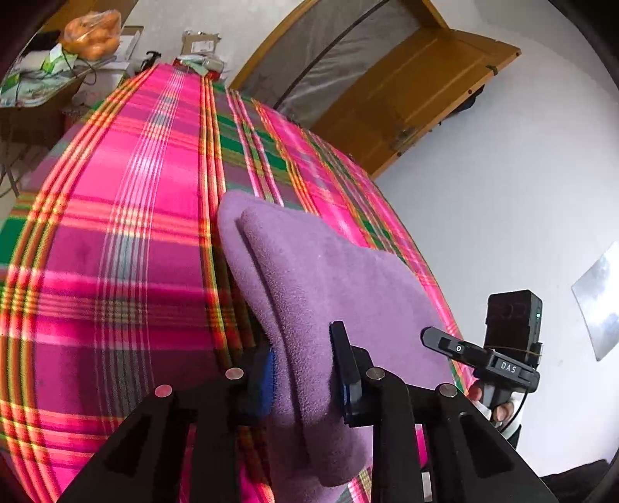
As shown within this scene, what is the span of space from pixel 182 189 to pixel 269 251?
12.0 cm

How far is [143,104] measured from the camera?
0.663ft

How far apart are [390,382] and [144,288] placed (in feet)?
0.45

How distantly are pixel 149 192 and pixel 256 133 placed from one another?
268mm

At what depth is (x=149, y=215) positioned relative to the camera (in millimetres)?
146

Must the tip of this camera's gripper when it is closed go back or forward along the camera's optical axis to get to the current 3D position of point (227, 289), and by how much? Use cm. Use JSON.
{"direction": "forward", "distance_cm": 3.2}

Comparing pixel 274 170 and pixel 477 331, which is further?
pixel 477 331

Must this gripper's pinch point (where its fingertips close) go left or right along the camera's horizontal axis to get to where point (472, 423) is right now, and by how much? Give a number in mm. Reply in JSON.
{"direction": "right", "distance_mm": 50}

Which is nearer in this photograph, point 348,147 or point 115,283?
point 115,283

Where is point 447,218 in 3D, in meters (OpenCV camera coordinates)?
(0.736, -0.254, 1.096)

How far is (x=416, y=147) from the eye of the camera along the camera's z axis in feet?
4.17

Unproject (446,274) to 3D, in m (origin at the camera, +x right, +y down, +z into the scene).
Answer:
(0.698, 0.038, 1.069)

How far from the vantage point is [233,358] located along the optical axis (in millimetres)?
135

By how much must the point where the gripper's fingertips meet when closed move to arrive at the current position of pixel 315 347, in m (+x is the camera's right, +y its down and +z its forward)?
(0.003, -0.003, -0.040)

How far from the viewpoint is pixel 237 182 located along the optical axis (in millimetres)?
243

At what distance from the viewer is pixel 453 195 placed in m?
1.08

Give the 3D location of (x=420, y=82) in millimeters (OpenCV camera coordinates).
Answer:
(683, -1120, 1015)

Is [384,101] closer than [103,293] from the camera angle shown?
No

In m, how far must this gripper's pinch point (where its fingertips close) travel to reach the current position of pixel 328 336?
0.04

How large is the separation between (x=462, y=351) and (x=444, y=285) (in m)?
1.04

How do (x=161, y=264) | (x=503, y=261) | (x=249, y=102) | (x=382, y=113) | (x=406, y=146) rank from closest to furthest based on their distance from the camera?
(x=161, y=264) → (x=249, y=102) → (x=503, y=261) → (x=406, y=146) → (x=382, y=113)

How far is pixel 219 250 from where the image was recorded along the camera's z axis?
17.6 centimetres

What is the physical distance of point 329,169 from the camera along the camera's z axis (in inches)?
19.40

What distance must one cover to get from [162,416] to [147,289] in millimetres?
94

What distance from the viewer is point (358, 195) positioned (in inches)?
20.49

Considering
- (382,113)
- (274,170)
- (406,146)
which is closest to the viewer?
(274,170)

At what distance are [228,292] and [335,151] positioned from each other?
2.087ft
